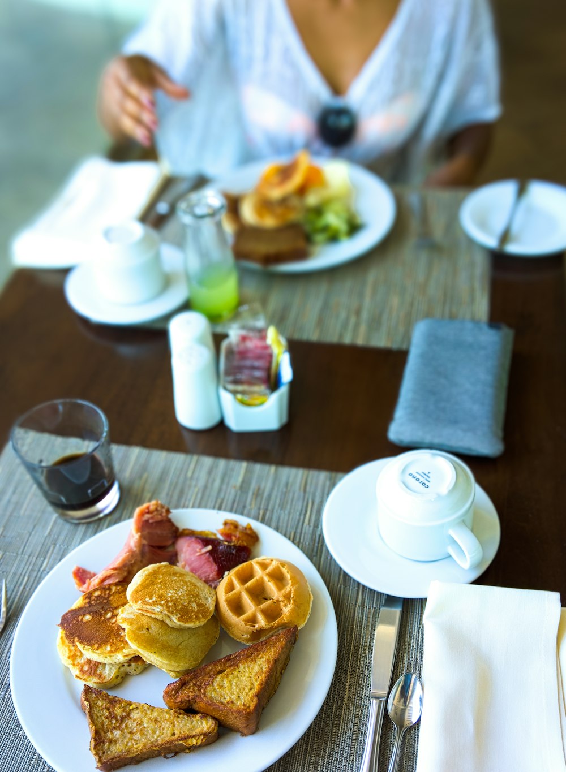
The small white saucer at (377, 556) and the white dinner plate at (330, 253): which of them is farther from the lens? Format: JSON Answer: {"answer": "white dinner plate"}
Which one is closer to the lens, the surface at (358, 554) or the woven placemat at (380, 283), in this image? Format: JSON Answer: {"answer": "surface at (358, 554)"}
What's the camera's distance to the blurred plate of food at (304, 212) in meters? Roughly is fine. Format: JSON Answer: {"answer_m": 1.5}
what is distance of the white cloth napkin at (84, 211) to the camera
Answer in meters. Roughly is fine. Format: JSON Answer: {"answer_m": 1.5}
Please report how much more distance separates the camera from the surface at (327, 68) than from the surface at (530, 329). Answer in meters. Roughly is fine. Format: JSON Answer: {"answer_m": 0.4}
